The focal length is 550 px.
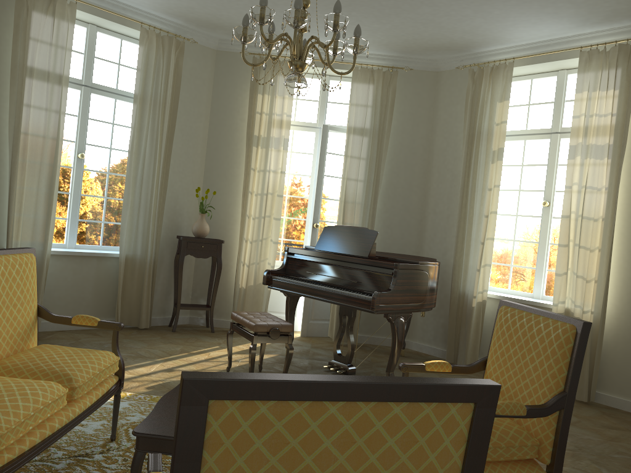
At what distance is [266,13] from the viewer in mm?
2752

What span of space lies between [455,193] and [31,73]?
186 inches

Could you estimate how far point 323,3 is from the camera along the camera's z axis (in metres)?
5.40

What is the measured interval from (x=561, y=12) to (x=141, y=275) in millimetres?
5113

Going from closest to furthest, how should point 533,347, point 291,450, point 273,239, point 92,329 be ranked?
point 291,450
point 533,347
point 92,329
point 273,239

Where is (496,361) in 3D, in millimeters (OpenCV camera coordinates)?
(966, 670, 2918)

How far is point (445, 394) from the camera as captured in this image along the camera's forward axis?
3.69ft

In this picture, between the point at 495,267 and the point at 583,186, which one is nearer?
the point at 583,186

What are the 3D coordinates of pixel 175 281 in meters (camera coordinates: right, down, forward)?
(-1.69, 0.55, 6.62)

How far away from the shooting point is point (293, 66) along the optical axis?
2745mm

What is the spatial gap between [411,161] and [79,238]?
4076mm

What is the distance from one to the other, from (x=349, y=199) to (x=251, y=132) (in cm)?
148

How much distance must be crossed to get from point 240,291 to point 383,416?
18.8 feet

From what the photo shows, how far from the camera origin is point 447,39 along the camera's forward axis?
6.00m

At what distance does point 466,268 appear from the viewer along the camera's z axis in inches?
245

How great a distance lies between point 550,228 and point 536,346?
3719 millimetres

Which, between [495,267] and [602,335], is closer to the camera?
[602,335]

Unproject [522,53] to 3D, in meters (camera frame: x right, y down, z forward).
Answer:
(2.27, -2.01, 6.00)

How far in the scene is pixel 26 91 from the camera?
5327mm

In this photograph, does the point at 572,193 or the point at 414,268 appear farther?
the point at 572,193

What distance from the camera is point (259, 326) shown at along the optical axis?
444cm

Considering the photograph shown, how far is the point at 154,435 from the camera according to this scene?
7.13ft

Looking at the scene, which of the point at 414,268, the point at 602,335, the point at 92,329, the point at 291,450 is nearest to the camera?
the point at 291,450
